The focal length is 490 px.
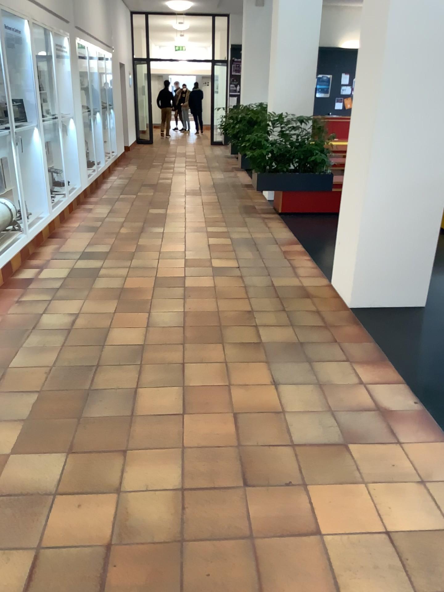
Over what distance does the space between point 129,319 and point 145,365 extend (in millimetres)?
648

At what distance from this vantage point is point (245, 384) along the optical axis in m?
2.72

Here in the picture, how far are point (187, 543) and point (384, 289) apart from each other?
8.35 ft

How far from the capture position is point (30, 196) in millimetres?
4691

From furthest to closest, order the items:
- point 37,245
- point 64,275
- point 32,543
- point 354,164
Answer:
1. point 37,245
2. point 64,275
3. point 354,164
4. point 32,543

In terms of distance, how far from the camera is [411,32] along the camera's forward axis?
307cm

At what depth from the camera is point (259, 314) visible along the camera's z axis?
11.7 ft

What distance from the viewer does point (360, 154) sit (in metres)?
3.38

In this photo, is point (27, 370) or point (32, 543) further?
point (27, 370)

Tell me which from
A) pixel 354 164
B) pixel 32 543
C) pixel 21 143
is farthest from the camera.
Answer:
pixel 21 143

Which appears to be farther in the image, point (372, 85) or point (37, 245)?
point (37, 245)

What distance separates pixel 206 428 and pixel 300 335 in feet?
3.83

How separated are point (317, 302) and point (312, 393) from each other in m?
1.27

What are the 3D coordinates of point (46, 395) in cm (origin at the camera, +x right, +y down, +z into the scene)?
(-92, 56, 257)

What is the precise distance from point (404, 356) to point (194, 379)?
1335 millimetres

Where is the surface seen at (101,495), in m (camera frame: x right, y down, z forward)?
(-0.47, 0.81, 1.94)

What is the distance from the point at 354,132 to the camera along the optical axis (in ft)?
11.2

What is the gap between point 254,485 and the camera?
2.01 m

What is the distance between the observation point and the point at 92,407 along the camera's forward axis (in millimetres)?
2488

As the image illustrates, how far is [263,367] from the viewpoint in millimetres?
2887

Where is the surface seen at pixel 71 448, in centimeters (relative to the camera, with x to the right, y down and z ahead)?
(-67, 71, 219)

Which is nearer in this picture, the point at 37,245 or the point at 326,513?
the point at 326,513

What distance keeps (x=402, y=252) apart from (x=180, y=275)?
5.94 feet
